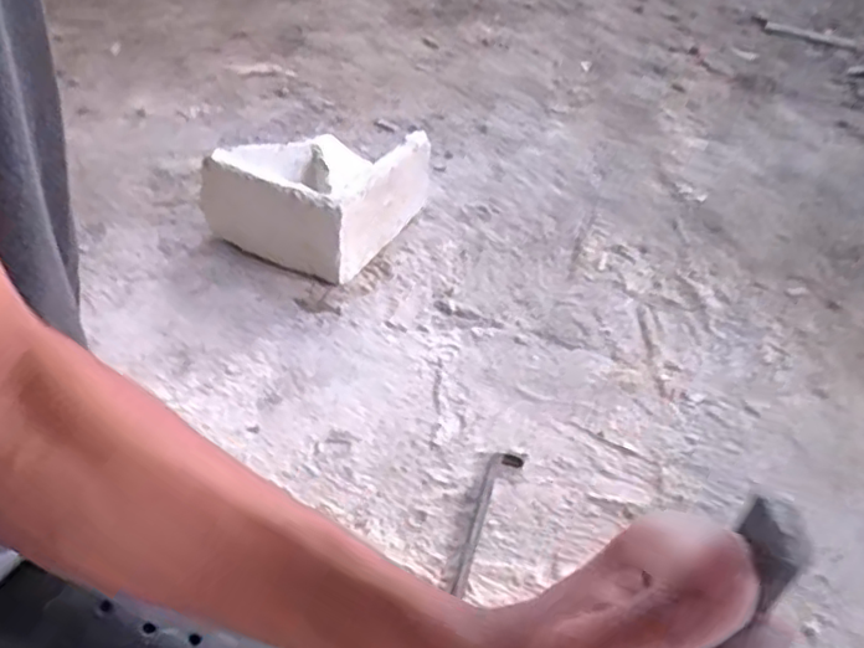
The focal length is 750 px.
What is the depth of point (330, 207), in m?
0.794
